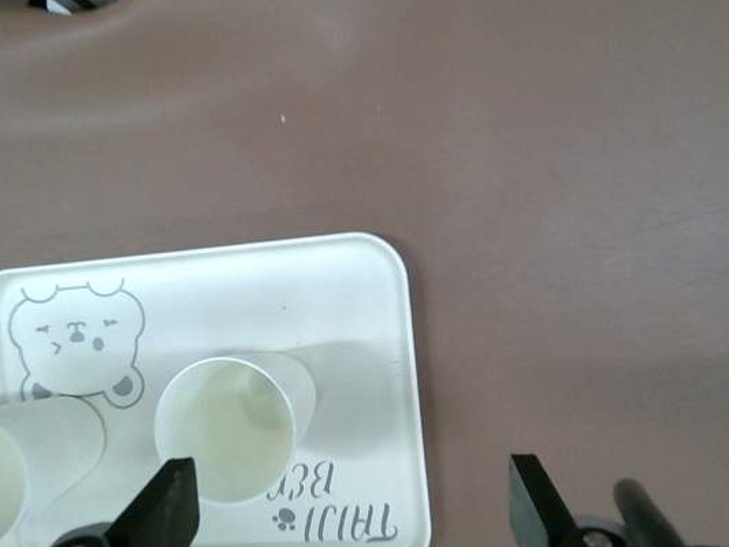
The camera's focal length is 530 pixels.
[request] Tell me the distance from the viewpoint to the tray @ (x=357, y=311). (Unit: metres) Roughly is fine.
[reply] about 0.35 m
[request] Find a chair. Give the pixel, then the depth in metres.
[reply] no chair in view
